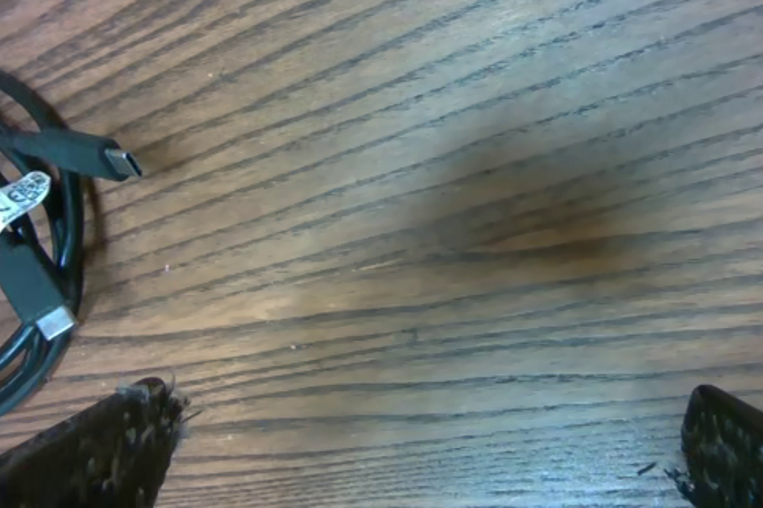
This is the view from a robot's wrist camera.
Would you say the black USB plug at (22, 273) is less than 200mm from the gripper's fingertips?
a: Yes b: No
a
